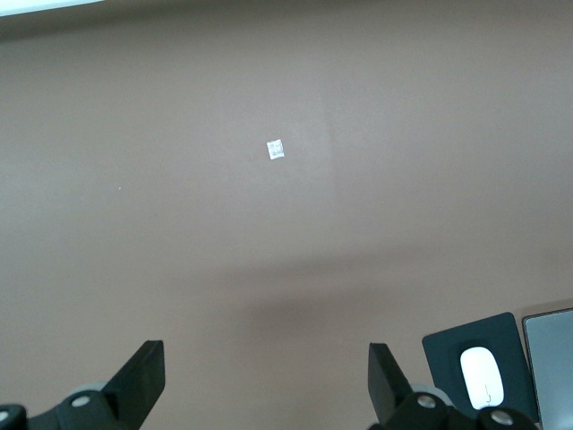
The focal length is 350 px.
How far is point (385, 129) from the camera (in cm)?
57.4
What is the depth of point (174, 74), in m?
0.58
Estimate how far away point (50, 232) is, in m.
0.61
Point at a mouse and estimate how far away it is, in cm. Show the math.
Location: (483, 377)
Edge pixels: (465, 381), (499, 372)
Size in the image = √((499 - 465)² + (381 - 372)²) = 35 px
Real size ≈ 5.8 cm
Depth = focal length · real size / size in the image = 350 · 5.8 / 35 = 58.0 cm
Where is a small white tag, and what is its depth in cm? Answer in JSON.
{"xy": [276, 149], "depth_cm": 58.5}
